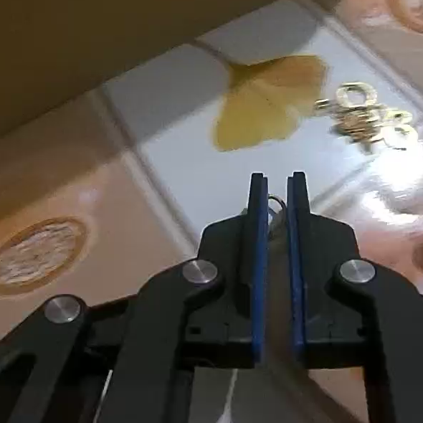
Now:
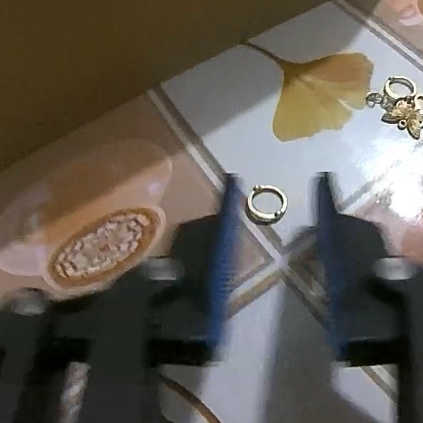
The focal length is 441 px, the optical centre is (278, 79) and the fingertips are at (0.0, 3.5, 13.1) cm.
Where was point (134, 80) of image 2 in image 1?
[77, 79]
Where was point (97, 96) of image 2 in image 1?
[36, 96]
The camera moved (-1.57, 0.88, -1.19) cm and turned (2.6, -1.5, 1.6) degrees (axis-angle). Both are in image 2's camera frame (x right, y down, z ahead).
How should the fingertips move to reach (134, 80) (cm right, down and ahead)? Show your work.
In image 1: (77, 79)
Lens distortion: too large to triangulate
Depth ≈ 16.1 cm
Right of the camera ≈ -5.5 cm
Down from the camera ≈ 0.1 cm
Offset = (right, down, depth) - fingertips = (-5.5, 0.1, 16.1) - (0.0, 3.5, 13.1) = (-5.5, -3.4, 3.0) cm
Between the fingers? no
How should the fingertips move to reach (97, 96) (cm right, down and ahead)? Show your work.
In image 1: (36, 96)
Lens distortion: too large to triangulate
Depth ≈ 15.4 cm
Right of the camera ≈ -6.7 cm
Down from the camera ≈ 0.6 cm
Offset = (right, down, depth) - fingertips = (-6.7, 0.6, 15.4) - (0.0, 3.5, 13.1) = (-6.7, -2.9, 2.3) cm
Between the fingers? no
